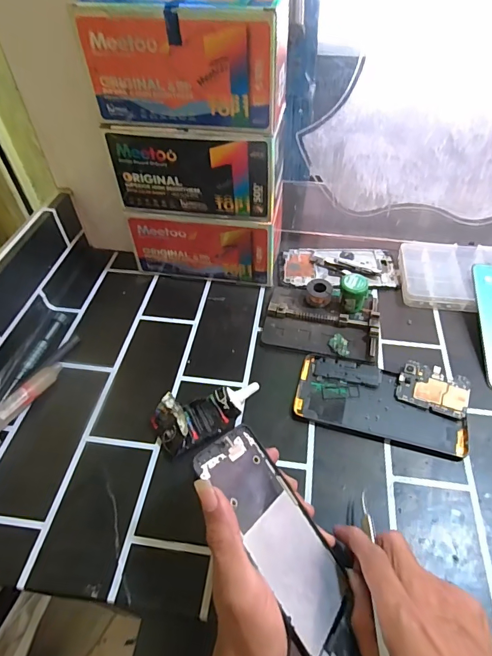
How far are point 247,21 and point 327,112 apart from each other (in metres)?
0.158

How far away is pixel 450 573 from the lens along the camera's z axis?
31.9cm

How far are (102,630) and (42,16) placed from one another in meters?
1.112

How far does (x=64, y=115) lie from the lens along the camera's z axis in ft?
1.455

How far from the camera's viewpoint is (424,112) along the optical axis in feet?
1.387

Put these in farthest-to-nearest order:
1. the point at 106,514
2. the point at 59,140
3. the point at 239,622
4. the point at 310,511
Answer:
1. the point at 59,140
2. the point at 106,514
3. the point at 310,511
4. the point at 239,622

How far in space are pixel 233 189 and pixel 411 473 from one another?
320 mm

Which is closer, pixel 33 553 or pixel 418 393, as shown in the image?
pixel 33 553

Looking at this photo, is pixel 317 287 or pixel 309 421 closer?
pixel 309 421

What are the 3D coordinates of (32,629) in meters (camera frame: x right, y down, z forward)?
(-0.428, 0.604, 0.885)

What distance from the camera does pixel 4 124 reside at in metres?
0.757

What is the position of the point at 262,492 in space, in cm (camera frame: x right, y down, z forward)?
(1.2, 11.9, 30.7)

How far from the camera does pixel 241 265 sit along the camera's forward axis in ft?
1.617

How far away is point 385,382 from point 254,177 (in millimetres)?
248

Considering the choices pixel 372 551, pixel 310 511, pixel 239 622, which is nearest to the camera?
pixel 239 622

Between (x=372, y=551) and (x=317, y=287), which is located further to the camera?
(x=317, y=287)

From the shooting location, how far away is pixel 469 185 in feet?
1.527

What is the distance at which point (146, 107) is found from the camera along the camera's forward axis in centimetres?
37.4

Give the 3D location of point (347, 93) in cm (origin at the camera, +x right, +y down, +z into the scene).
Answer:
(11.0, -25.5, 42.1)

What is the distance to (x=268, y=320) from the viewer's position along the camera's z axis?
47.3cm

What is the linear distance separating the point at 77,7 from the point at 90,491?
40.6 centimetres

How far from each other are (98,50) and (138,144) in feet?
0.273

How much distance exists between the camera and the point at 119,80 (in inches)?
14.18
